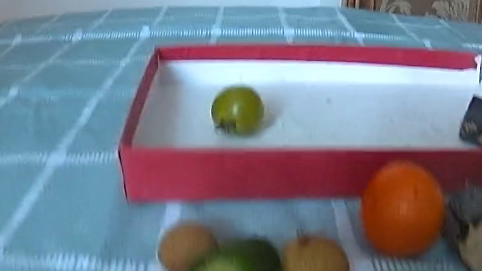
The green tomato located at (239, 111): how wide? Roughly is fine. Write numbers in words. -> three centimetres
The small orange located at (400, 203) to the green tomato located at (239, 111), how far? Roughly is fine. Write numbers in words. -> thirteen centimetres
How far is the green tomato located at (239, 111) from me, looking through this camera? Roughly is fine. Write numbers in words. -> twenty-nine centimetres
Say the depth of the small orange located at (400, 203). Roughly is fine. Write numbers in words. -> twenty centimetres
